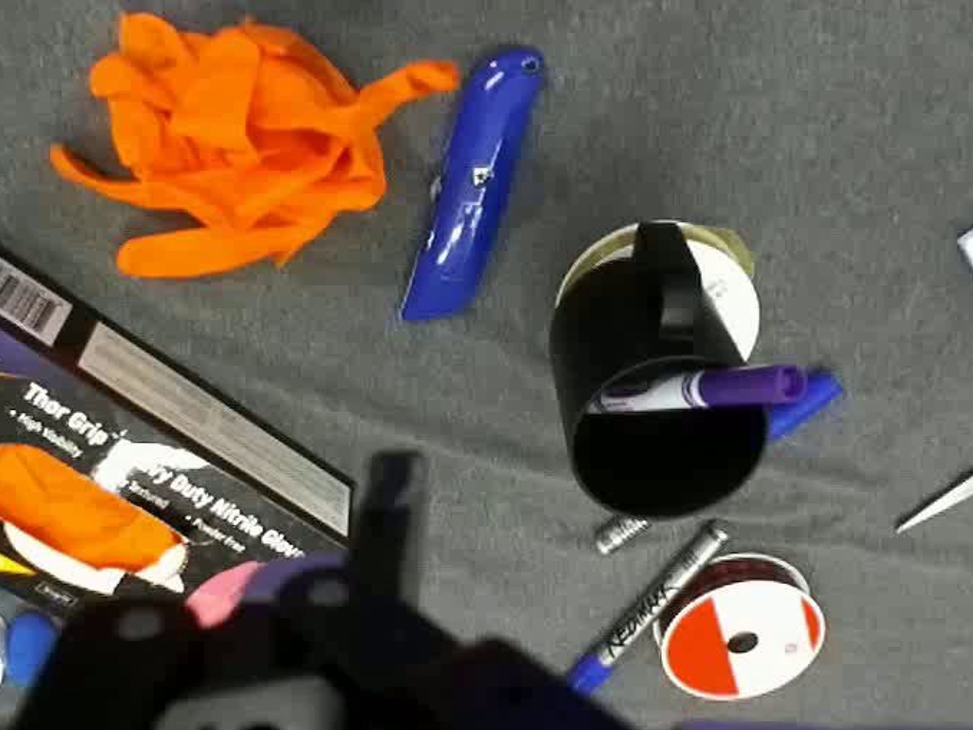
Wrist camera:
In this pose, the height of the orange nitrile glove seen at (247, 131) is 7cm.
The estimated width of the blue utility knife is 3cm.
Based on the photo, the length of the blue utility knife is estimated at 13cm.
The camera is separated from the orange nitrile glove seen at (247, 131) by 42cm.
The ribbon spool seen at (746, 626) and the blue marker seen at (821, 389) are 16cm apart.
